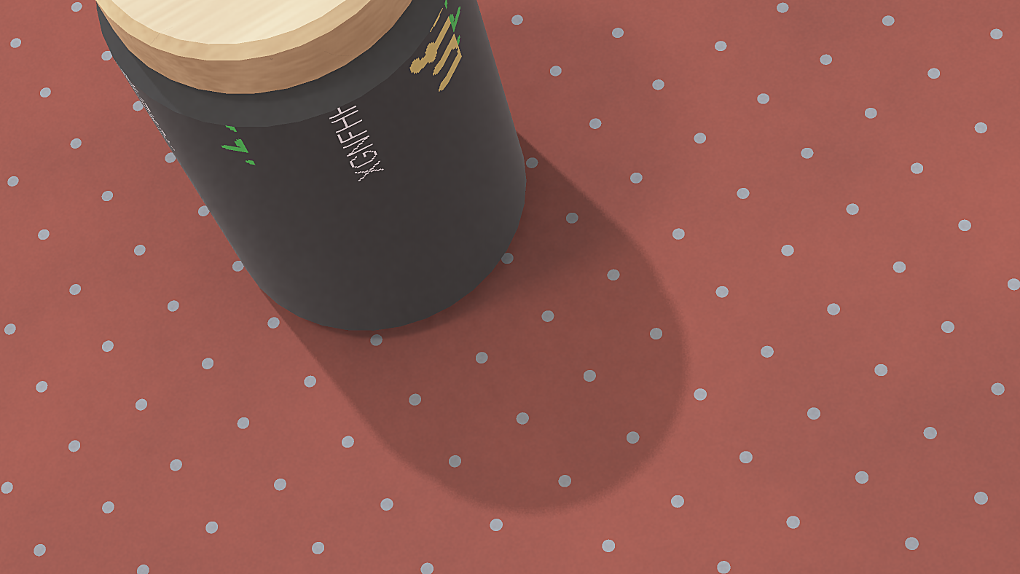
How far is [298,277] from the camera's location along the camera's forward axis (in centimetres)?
41.2

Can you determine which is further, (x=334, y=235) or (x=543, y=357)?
(x=543, y=357)

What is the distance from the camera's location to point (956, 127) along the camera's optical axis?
439 millimetres

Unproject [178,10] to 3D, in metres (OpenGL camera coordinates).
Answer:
(-0.055, 0.046, -0.340)

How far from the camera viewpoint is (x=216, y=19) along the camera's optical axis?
33.8 centimetres

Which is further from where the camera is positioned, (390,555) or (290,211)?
(390,555)

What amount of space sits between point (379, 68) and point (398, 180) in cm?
3.4

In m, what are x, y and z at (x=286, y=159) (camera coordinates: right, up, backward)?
(-0.040, 0.023, -0.363)

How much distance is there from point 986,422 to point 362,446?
12.8 cm

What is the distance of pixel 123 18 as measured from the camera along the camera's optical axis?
0.34 metres

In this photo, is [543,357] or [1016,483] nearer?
[1016,483]

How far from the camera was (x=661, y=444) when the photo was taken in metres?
0.42

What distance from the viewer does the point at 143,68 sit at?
14.06 inches

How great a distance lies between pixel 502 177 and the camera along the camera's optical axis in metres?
0.42

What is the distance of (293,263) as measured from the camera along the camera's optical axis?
15.96 inches

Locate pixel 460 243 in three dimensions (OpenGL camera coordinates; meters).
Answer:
(-0.010, 0.009, -0.415)

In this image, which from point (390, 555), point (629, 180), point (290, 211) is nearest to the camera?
point (290, 211)

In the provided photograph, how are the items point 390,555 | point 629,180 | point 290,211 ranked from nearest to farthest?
1. point 290,211
2. point 390,555
3. point 629,180

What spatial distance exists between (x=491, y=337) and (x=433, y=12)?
9.9 cm

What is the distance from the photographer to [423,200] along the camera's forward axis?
0.39 m

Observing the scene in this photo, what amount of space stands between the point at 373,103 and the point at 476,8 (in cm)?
4.0

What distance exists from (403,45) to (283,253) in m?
0.07
